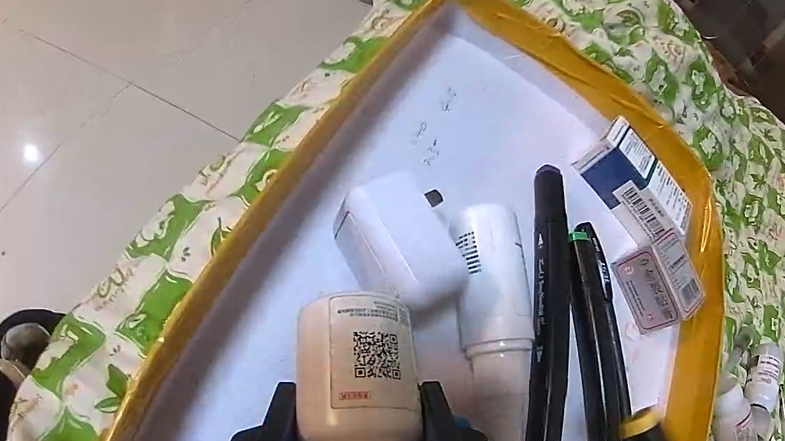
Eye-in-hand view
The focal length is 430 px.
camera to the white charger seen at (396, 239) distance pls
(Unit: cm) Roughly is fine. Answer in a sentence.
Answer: The depth of the white charger seen at (396, 239) is 14 centimetres.
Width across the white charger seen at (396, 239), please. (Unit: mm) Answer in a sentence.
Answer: The white charger seen at (396, 239) is approximately 38 millimetres in width.
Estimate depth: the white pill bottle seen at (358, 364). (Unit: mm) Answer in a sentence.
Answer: Relative to the camera, the white pill bottle seen at (358, 364) sits at a depth of 99 millimetres.
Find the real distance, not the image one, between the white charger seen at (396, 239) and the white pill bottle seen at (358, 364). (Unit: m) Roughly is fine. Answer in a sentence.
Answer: Between the white charger seen at (396, 239) and the white pill bottle seen at (358, 364), the distance is 0.05 metres.
